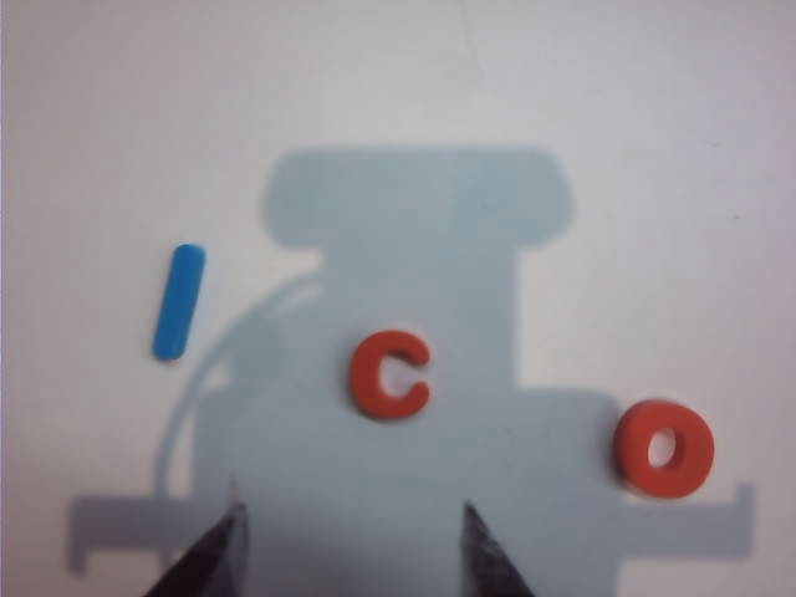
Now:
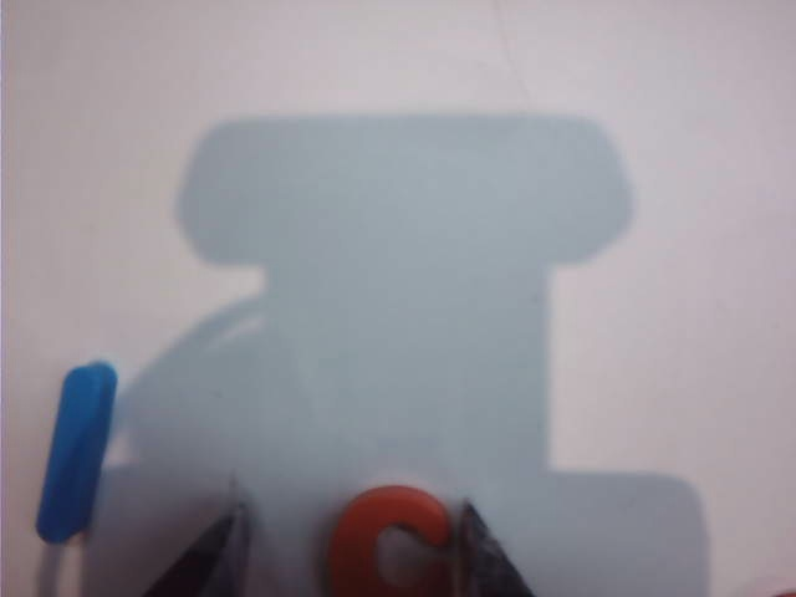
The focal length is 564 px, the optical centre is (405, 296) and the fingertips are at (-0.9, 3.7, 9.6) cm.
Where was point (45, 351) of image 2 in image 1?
[159, 235]
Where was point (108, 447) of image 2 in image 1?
[199, 300]
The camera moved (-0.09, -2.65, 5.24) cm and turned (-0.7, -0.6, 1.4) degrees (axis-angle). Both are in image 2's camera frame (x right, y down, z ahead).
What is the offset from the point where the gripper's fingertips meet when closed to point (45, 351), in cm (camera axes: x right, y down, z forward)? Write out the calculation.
Match in image 1: (159, 235)
Lens distortion: small
Corrected for the turn = (159, 235) rotated by (0.7, 0.6, -1.4) degrees = (164, 234)
Parallax in x = 164 − 45 = 119 px
Pixels from centre = 164 − 405 = -241 px
Depth = (focal length × move right − pixels from centre × move ahead) / parallax = (564 × (-0.09) − (-241) × 5.24) / 119 = (-50.76 − (-1262.84)) / 119 = 1212.08 / 119 = 10.2 cm
Right of the camera = (x − centre x) × depth / focal length = (45 − 405) × 10.2 / 564 = -6.5 cm
Down from the camera = (y − centre y) × depth / focal length = (351 − 296) × 10.2 / 564 = 1.0 cm
From the fingertips = (right, down, depth) − fingertips = (-6.5, 1.0, 10.2) − (-0.9, 3.7, 9.6) = (-5.6, -2.7, 0.6) cm
Between the fingers? no
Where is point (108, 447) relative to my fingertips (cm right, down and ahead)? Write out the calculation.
Match in image 1: (199, 300)
Lens distortion: small
Corrected for the turn = (199, 300) rotated by (0.7, 0.6, -1.4) degrees = (206, 298)
Parallax in y = 298 − 447 = -149 px
Pixels from centre = 298 − 296 = 2 px
Depth = (focal length × move down − pixels from centre × move ahead) / parallax = (564 × (-2.65) − 2 × 5.24) / (-149) = (-1494.6 − 10.48) / (-149) = -1505.08 / (-149) = 10.1 cm
Right of the camera = (x − centre x) × depth / focal length = (108 − 405) × 10.1 / 564 = -5.3 cm
Down from the camera = (y − centre y) × depth / focal length = (447 − 296) × 10.1 / 564 = 2.7 cm
From the fingertips = (right, down, depth) − fingertips = (-5.3, 2.7, 10.1) − (-0.9, 3.7, 9.6) = (-4.4, -1.0, 0.5) cm
Between the fingers? maybe
